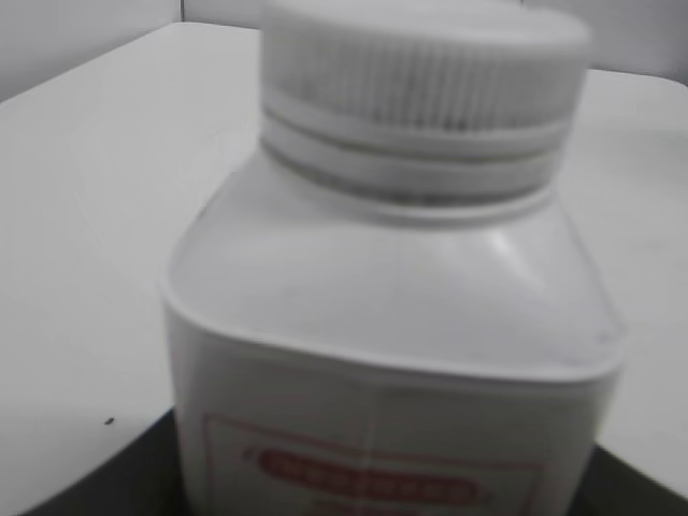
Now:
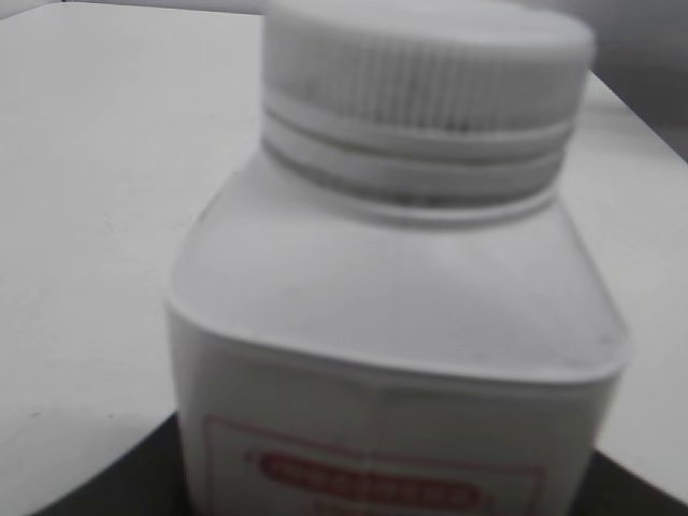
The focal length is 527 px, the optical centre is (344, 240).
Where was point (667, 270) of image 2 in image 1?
out of view
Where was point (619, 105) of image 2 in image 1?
out of view
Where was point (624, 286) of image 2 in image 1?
out of view
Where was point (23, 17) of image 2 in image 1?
[163, 35]
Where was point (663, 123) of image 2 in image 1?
out of view
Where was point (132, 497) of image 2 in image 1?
on the gripper
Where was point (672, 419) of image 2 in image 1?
out of view
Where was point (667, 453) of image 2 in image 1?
out of view
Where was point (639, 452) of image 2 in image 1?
out of view
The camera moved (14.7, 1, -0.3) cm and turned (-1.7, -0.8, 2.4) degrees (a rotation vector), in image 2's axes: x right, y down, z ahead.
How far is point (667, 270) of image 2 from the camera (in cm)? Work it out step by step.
Same point in image 1: out of view, so can't triangulate
Depth by eye ~ 23.8 cm
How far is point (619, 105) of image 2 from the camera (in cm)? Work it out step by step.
Same point in image 1: out of view, so can't triangulate
Depth by eye ~ 42.5 cm
